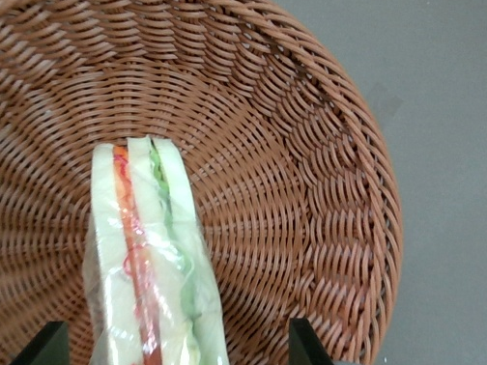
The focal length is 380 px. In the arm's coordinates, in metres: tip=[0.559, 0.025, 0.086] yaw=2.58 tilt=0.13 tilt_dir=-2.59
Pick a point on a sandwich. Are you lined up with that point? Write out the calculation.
Sandwich: pixel (155, 289)
Going straight down, the gripper lands at: (176, 308)
Gap right in the picture ≈ -0.009 m
Gap up in the picture ≈ 0.012 m
Picture right, in the arm's axes = (cos(yaw), sin(yaw)) = (cos(2.58), sin(2.58)) = (-0.846, 0.533)
Picture up, in the arm's axes = (-sin(yaw), cos(yaw)) = (-0.533, -0.846)
Move = gap right × picture right + gap up × picture up = -0.009 × (-0.846, 0.533) + 0.012 × (-0.533, -0.846) = (0.001, -0.015) m
Target = tip + move = (0.559, 0.025) + (0.001, -0.015) = (0.560, 0.010) m
Distance to move = √(0.001² + (-0.015)²) = 0.015 m
Lined up (within 0.02 m)? 0.015 < 0.02, so yes
